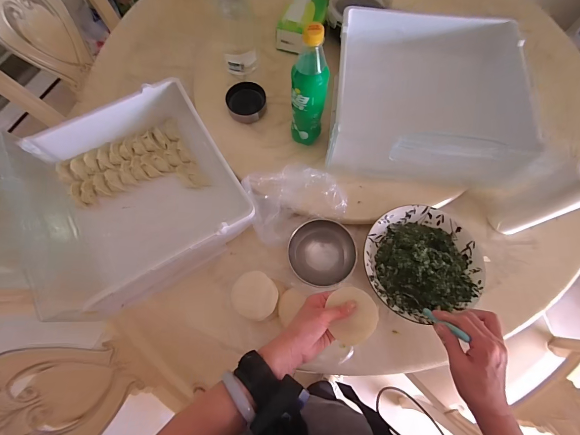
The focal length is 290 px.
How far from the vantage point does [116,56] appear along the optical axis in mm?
738

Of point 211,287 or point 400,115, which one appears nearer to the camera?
point 211,287

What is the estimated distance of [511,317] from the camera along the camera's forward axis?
20.87 inches

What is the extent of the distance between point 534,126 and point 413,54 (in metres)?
0.280

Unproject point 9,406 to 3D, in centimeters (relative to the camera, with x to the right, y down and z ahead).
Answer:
(-43.5, 29.2, 44.6)

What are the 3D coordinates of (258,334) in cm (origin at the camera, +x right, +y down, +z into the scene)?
(-5.8, 21.2, 52.2)

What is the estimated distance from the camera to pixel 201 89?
664mm

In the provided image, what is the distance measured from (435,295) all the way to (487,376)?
0.546 feet

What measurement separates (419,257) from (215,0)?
0.630 m

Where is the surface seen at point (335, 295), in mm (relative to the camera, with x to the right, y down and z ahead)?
(69, 118, 435)

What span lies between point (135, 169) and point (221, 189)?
0.599 feet

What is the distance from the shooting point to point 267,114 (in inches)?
25.19

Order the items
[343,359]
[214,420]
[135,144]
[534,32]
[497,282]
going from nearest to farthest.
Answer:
[214,420] < [343,359] < [497,282] < [135,144] < [534,32]

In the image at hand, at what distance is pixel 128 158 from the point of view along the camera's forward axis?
628 millimetres

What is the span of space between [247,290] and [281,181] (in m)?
0.201

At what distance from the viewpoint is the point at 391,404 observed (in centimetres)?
109.5

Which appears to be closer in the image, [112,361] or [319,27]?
[319,27]

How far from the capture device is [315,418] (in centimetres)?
37.5

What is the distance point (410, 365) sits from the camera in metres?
0.516

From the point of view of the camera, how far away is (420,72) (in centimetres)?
63.3

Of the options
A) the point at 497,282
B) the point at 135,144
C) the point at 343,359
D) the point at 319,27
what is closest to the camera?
the point at 319,27

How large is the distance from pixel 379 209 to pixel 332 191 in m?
0.153

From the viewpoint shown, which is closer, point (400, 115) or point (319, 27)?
point (319, 27)
